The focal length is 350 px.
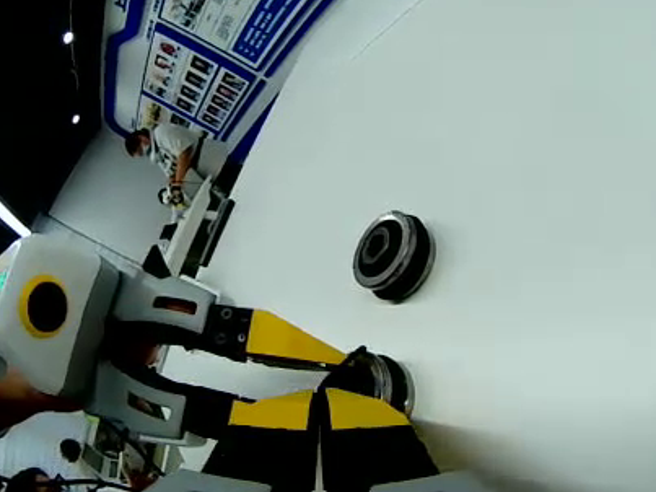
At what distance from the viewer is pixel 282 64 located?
8.184 ft

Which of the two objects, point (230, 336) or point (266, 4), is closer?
point (230, 336)

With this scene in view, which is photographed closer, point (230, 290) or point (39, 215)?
point (230, 290)

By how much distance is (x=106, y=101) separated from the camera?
11.014ft

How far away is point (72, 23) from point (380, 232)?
3.622m

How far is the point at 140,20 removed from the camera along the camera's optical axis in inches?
86.39

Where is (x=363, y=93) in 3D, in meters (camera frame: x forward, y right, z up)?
(0.347, 0.040, 0.164)

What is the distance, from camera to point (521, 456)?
81 mm

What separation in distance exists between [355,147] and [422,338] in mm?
201

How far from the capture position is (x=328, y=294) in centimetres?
22.8

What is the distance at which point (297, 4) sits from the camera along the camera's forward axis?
6.364 feet

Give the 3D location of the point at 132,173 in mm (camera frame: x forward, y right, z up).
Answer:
(4091, -2662, 965)

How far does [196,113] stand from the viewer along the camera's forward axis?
328.2 cm

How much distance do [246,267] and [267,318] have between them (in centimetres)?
28.6

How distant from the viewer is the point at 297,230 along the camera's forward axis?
1.076 feet

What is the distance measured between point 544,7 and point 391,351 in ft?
0.744

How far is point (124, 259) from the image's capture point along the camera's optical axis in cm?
399.1

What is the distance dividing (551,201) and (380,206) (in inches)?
4.73

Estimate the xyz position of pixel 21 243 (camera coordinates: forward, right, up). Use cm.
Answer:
(10.7, -13.4, -0.1)

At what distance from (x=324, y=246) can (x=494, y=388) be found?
0.586ft

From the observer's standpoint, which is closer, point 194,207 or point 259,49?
point 194,207

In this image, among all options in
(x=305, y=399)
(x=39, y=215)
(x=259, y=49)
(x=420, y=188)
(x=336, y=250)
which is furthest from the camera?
(x=39, y=215)

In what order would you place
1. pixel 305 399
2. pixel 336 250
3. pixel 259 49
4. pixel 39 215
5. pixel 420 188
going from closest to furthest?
pixel 305 399
pixel 420 188
pixel 336 250
pixel 259 49
pixel 39 215
